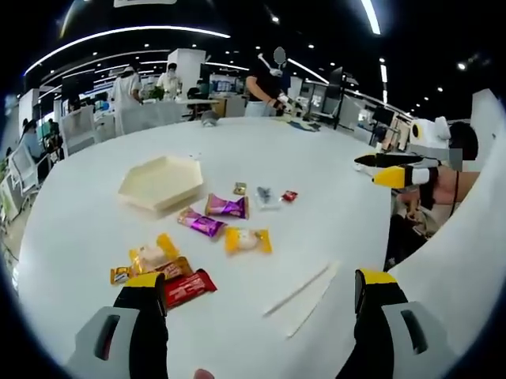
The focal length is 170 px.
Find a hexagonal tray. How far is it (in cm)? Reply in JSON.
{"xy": [155, 185], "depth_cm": 34.5}
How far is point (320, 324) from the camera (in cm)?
15.8
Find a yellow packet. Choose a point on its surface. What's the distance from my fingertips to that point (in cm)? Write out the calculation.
Where the fingertips would meet: at (253, 259), depth ≈ 12.4 cm
Yellow packet: at (239, 240), depth ≈ 24.7 cm
Ahead = object depth - fingertip depth = 24.7 - 12.4 = 12.3 cm
Right of the fingertips ≈ -2.3 cm
Down from the fingertips ≈ 1.8 cm
Straight-line distance = √(ahead² + right² + down²) = √(12.3² + (-2.3)² + 1.8²) = 12.6 cm
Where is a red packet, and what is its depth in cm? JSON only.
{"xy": [182, 290], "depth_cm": 16.8}
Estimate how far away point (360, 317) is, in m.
0.06
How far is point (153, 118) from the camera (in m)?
0.92
